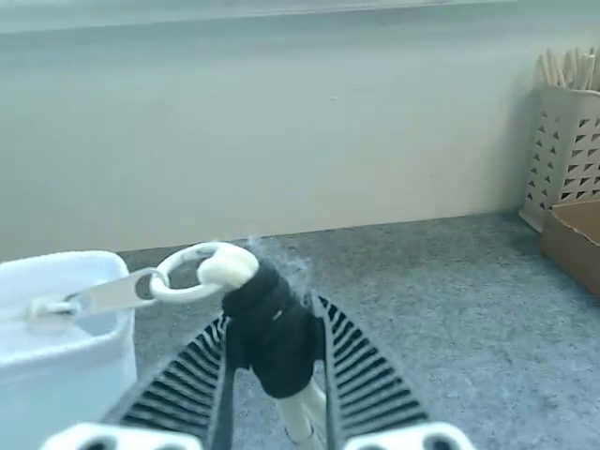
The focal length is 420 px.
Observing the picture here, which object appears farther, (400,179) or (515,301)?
(400,179)

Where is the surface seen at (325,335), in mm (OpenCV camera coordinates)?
(4, 29, 112)

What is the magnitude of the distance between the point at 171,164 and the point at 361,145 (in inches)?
8.40

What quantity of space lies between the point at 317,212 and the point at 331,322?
40.4 centimetres

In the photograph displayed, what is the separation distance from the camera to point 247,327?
0.369 feet

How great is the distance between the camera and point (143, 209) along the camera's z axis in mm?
480

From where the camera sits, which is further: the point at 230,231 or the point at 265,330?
the point at 230,231

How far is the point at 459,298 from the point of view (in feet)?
1.30

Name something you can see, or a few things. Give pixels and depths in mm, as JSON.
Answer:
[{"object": "cardboard box", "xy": [577, 239], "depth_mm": 409}, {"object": "pale wall", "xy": [282, 123], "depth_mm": 460}]

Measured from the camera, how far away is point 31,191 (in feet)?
1.47

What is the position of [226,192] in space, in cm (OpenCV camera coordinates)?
(-9.7, -3.8, 48.7)

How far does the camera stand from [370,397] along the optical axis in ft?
0.29

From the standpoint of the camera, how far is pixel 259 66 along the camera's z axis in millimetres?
428

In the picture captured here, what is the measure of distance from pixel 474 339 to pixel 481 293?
0.217ft

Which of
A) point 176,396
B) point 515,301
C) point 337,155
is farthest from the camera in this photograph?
point 337,155

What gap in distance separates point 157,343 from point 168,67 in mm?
261

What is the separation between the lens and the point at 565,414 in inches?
11.05

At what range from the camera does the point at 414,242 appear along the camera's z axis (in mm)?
490
